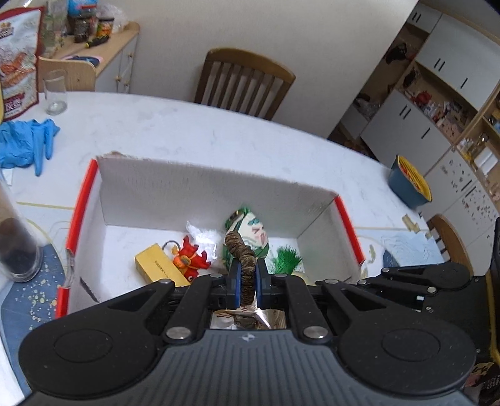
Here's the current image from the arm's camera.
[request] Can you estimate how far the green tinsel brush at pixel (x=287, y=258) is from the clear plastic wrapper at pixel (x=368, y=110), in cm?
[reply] About 284.8 cm.
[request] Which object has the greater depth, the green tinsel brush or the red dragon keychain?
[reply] The green tinsel brush.
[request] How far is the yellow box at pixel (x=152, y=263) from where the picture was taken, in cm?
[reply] About 21.6 cm.
